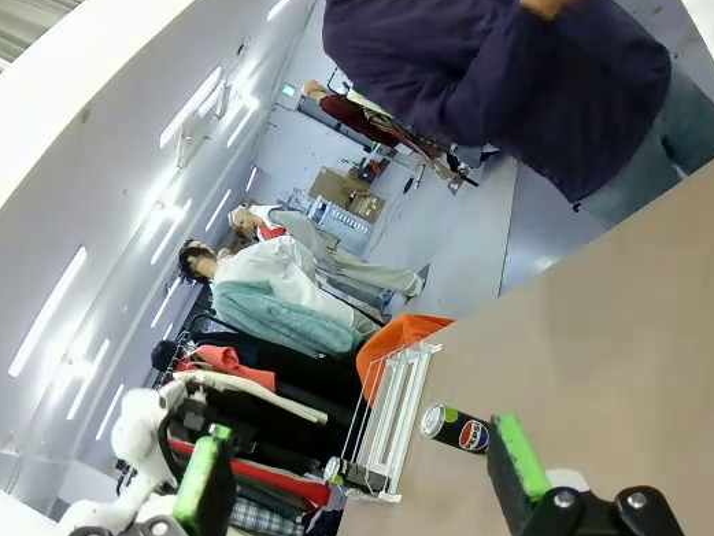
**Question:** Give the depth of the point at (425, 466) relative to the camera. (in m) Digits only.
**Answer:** 0.903

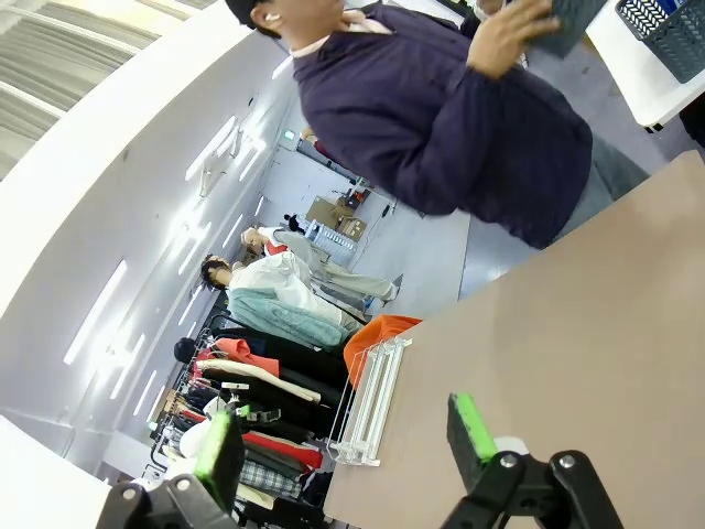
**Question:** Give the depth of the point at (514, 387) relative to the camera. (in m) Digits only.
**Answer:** 0.636

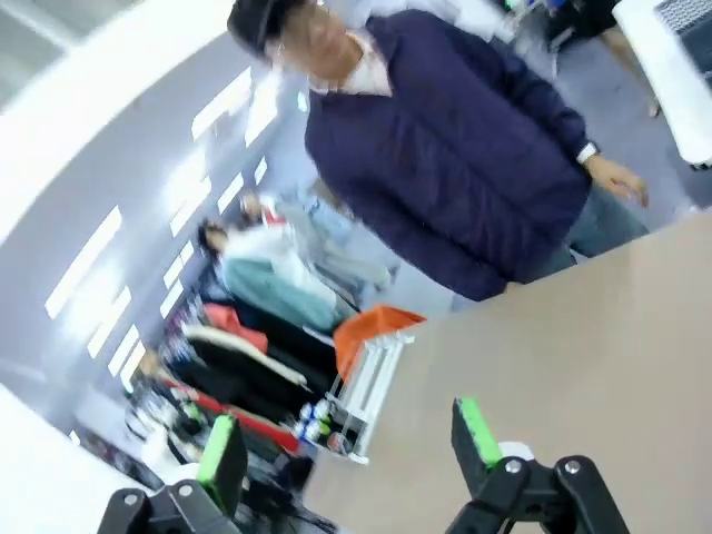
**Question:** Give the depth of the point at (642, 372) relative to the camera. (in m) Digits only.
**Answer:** 0.447

